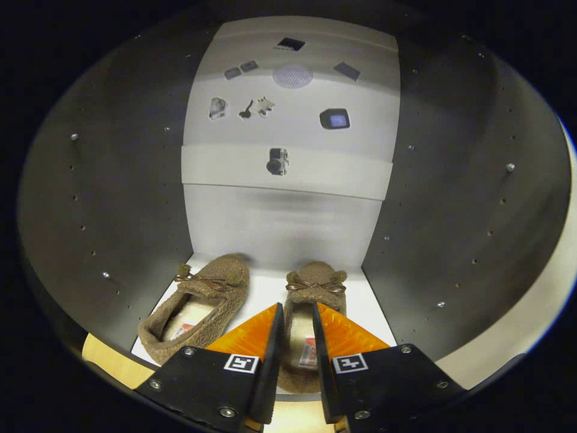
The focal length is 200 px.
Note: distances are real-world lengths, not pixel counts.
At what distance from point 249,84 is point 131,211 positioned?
0.868 ft

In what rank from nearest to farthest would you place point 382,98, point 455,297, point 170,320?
1. point 455,297
2. point 170,320
3. point 382,98

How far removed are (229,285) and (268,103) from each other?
0.956ft

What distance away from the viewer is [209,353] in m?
0.062

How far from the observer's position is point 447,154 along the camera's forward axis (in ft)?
0.474

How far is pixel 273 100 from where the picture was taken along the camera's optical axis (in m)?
0.247

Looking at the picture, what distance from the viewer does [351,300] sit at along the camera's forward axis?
0.274 meters

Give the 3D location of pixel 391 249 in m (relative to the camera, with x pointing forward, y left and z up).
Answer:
(0.256, -0.150, -0.054)

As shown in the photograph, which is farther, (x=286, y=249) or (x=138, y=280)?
(x=286, y=249)

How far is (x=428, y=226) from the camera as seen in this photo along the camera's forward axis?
17.9 cm

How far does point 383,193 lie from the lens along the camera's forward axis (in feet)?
0.943

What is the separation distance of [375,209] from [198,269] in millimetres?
325

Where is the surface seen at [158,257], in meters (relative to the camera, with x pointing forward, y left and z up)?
(0.232, 0.188, -0.065)

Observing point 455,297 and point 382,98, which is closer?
point 455,297

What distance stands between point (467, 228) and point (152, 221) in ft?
1.164

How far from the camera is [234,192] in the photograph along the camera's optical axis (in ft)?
0.978

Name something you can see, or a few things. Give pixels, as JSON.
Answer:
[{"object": "dark-walled shoe cabinet", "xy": [107, 198]}]

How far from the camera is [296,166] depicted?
0.920 ft
